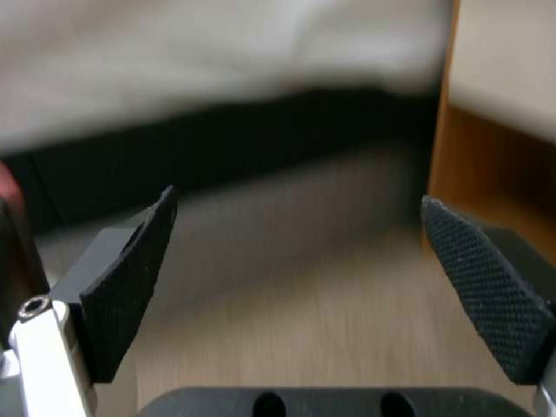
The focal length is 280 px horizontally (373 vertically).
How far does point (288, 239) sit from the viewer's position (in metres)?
0.594

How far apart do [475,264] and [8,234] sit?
0.226 meters

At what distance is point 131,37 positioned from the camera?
36.6 cm

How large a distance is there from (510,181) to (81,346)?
69.4 cm

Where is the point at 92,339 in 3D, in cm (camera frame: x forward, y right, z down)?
(7.2, -4.9, 2.6)

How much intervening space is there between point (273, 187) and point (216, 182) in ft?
0.353

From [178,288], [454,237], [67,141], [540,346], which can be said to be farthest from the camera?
[178,288]

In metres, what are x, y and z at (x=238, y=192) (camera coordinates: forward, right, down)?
(0.528, -0.077, -0.023)

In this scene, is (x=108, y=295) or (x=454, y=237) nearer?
(x=108, y=295)

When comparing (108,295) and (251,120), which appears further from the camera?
(251,120)

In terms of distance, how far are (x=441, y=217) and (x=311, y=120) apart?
0.423 meters

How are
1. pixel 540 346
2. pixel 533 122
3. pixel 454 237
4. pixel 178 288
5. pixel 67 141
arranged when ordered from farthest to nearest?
pixel 178 288
pixel 67 141
pixel 533 122
pixel 454 237
pixel 540 346

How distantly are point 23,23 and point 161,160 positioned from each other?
0.207 metres

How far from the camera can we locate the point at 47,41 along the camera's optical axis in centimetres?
34.4

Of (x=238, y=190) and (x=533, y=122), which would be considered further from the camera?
(x=238, y=190)

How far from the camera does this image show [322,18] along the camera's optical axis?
0.410 metres

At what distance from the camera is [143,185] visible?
0.489 meters

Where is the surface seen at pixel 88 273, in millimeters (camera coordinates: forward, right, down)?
(78, -54, 14)

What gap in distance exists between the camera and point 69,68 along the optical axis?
0.363m

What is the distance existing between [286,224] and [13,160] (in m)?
0.461

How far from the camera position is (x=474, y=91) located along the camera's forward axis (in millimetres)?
402

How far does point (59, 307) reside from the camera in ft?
0.225

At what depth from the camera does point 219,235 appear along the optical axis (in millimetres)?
552
